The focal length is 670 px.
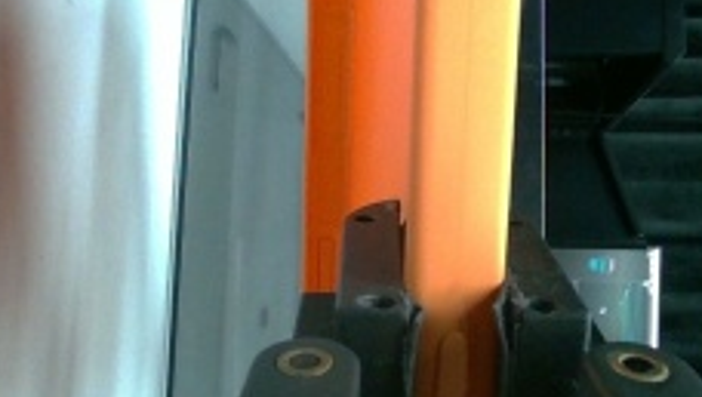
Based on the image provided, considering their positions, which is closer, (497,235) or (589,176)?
(497,235)

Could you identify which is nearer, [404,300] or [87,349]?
[404,300]

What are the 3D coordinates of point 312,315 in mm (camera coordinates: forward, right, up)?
(84, -5, -15)

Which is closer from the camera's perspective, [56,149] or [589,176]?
[56,149]

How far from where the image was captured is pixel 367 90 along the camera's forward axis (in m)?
0.119

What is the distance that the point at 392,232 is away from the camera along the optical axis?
9.3cm

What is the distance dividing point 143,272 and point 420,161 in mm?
113

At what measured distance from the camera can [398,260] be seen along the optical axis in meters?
0.084

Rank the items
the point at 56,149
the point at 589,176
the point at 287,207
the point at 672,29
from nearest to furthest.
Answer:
the point at 56,149 < the point at 287,207 < the point at 672,29 < the point at 589,176

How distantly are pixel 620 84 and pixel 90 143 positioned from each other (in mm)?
1592

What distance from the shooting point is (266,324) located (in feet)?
0.870

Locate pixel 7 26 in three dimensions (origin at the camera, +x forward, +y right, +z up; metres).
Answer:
(0.118, -0.060, 0.030)

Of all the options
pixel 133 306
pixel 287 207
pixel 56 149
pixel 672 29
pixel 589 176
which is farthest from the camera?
pixel 589 176

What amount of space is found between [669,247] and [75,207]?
2.102 m

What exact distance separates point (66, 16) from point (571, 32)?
134.0cm

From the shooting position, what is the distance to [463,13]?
70 millimetres

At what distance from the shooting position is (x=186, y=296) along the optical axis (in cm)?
19.1

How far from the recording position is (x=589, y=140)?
5.800ft

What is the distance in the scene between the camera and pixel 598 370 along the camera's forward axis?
0.066m

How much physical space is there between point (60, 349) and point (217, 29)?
4.50 inches

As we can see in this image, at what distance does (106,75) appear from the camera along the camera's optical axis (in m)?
0.150

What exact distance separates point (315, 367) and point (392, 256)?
23 mm

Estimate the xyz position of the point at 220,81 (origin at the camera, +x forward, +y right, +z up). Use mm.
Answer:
(213, -41, 37)
